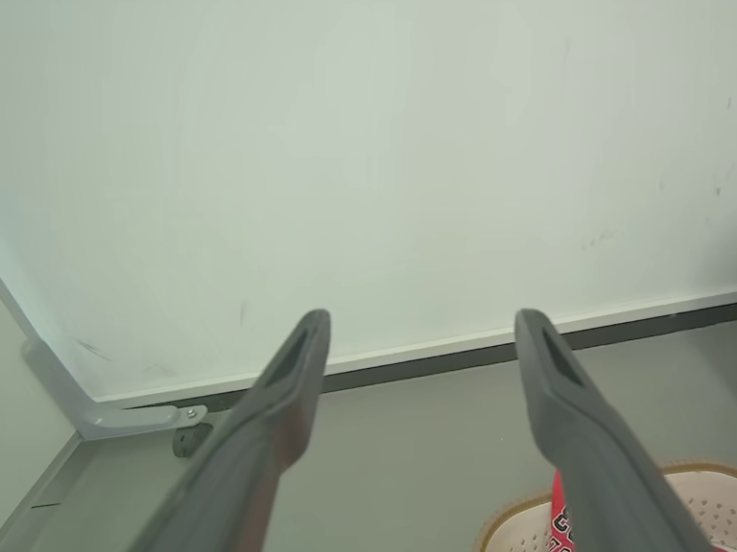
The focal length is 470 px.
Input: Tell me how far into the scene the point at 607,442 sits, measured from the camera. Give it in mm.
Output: 73 mm.
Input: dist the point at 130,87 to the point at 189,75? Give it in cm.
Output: 7.7 cm.
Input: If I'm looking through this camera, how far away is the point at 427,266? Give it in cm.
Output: 71.8 cm.
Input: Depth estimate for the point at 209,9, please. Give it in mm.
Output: 579 mm.
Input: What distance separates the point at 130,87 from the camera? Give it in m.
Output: 0.620 m.
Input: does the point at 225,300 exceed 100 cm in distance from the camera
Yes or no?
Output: No.
